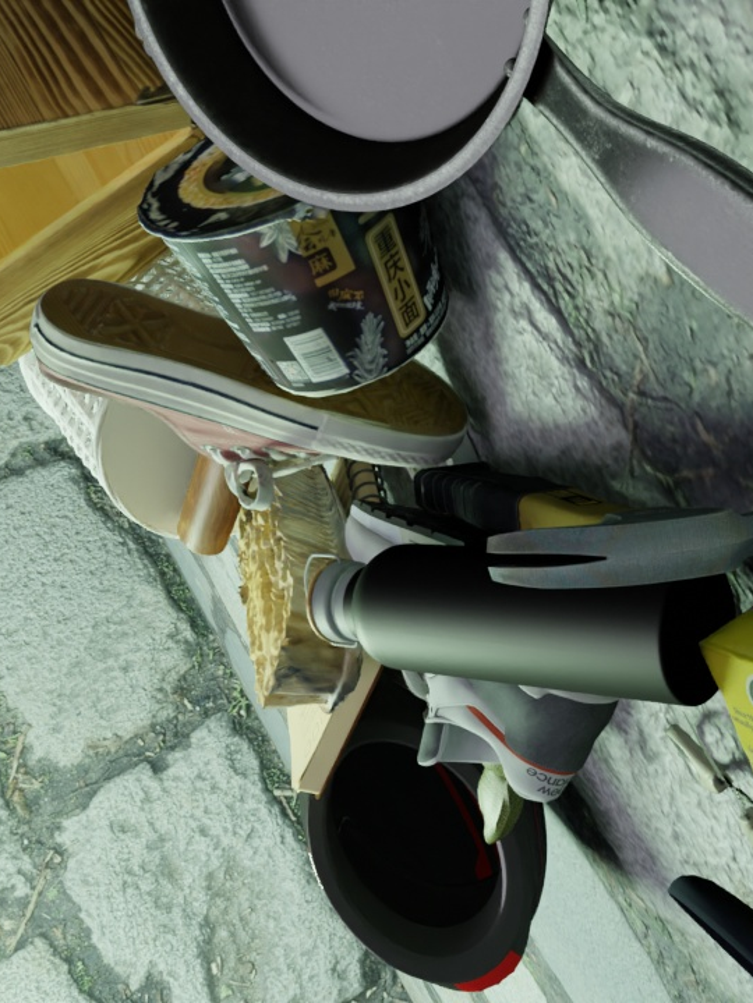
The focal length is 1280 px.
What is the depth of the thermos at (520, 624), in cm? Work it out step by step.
Edges: (316, 576), (728, 622)
Physical span across the view ≈ 19.0 cm
Apparent span = √((728 − 316)² + (622 − 576)²) = 415 px
Depth = focal length × physical span ÷ apparent span = 1280 × 19.0 ÷ 415 = 58.6 cm
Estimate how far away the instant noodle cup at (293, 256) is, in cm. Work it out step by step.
Edges: (201, 140), (397, 369)
Physical span across the view ≈ 15.1 cm
Apparent span = √((397 − 201)² + (369 − 140)²) = 301 px
Depth = focal length × physical span ÷ apparent span = 1280 × 15.1 ÷ 301 = 64.2 cm
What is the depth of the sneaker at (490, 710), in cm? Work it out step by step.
Edges: (346, 523), (583, 766)
Physical span across the view ≈ 18.4 cm
Apparent span = √((583 − 346)² + (766 − 523)²) = 339 px
Depth = focal length × physical span ÷ apparent span = 1280 × 18.4 ÷ 339 = 69.5 cm
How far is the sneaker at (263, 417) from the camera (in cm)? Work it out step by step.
Edges: (28, 335), (459, 448)
Physical span across the view ≈ 24.9 cm
Apparent span = √((459 − 28)² + (448 − 335)²) = 446 px
Depth = focal length × physical span ÷ apparent span = 1280 × 24.9 ÷ 446 = 71.5 cm
